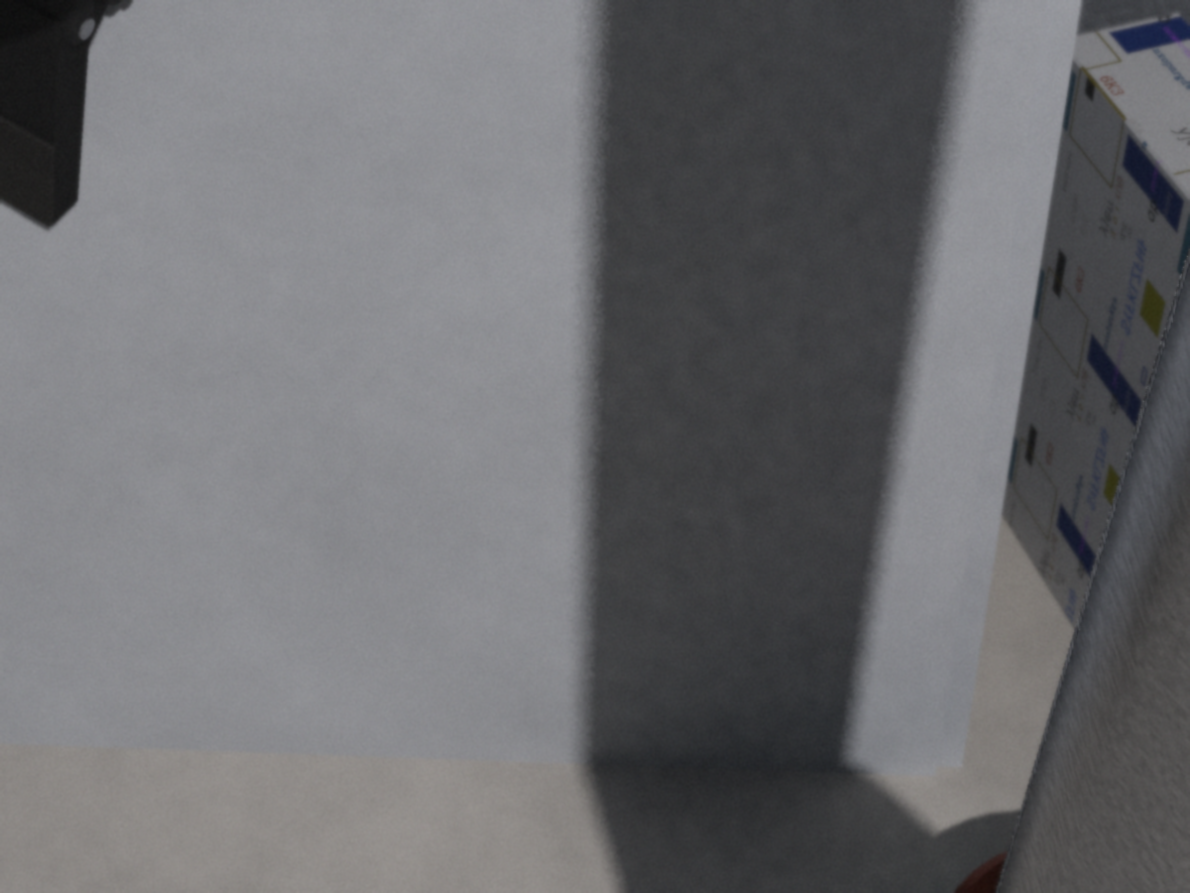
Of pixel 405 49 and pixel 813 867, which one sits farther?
pixel 813 867

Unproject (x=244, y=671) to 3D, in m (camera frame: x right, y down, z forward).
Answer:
(-0.100, 0.064, 0.633)

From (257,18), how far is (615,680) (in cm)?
23.3

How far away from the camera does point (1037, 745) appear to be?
65.6 centimetres

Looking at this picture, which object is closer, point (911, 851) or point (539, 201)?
point (539, 201)

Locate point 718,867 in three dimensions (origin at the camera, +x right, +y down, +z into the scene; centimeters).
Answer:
(3.5, 11.9, 62.9)

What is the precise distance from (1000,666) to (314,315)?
0.848ft

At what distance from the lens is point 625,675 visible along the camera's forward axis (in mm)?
624

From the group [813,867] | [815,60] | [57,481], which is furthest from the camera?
[813,867]

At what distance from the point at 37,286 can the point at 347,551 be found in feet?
0.37

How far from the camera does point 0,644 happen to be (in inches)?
24.85

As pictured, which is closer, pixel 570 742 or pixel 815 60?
pixel 815 60

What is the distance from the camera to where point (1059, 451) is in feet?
2.18

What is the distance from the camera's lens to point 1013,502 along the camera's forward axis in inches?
27.87

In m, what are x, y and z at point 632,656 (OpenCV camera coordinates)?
(0.010, 0.058, 0.618)

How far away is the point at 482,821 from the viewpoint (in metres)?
0.64

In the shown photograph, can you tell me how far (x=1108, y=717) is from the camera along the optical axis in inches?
10.15

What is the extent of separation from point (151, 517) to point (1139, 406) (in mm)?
268

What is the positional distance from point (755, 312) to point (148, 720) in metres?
0.24

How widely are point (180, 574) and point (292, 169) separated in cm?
14.9

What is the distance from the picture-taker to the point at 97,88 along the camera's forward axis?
48.8 cm

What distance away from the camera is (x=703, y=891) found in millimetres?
623

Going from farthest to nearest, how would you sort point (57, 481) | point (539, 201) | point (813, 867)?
point (813, 867) → point (57, 481) → point (539, 201)
